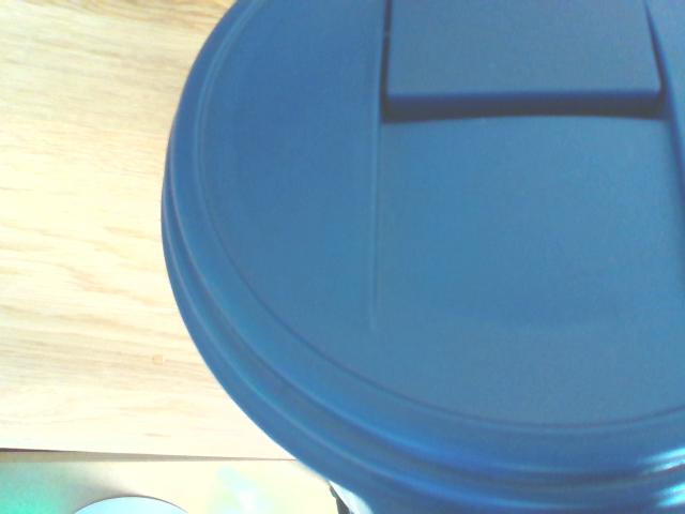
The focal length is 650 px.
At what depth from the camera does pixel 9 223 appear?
0.336 meters

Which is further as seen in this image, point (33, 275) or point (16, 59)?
point (33, 275)

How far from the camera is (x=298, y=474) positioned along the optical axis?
1.422 ft

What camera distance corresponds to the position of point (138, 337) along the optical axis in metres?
0.374

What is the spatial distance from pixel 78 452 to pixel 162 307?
4.51 inches

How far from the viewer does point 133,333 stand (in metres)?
0.372

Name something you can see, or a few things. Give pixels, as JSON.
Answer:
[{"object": "matt blue plastic lid", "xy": [448, 267]}]

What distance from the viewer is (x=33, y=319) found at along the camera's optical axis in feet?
1.182

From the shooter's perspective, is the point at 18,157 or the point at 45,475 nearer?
the point at 18,157

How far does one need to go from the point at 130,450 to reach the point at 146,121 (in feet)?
0.679

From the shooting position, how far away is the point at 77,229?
0.343 m

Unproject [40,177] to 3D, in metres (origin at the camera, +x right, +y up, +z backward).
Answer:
(-0.152, 0.037, -0.329)

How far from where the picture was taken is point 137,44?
309 millimetres

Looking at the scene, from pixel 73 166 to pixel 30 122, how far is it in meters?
0.028

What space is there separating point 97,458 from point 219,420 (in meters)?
0.079

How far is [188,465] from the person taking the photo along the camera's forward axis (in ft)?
1.371

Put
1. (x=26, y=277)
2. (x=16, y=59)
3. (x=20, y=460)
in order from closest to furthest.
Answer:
1. (x=16, y=59)
2. (x=26, y=277)
3. (x=20, y=460)

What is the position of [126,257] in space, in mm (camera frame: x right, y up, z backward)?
(-117, -4, -353)
